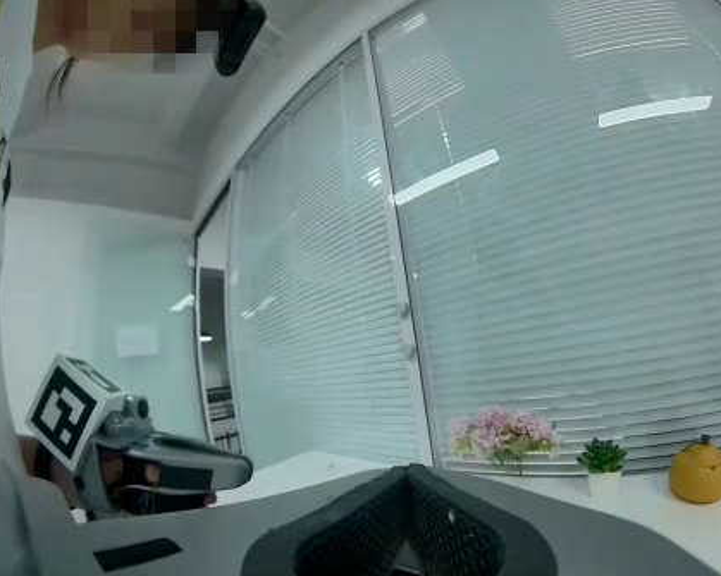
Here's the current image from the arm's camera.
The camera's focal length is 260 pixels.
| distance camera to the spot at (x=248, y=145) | 1.512 meters |
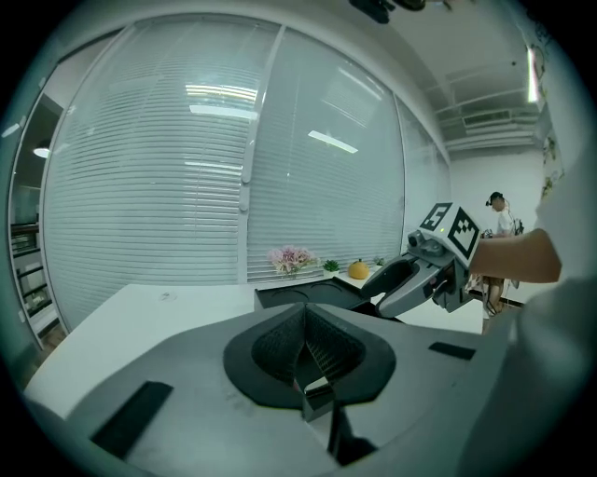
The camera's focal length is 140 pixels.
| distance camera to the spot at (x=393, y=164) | 0.820 meters |
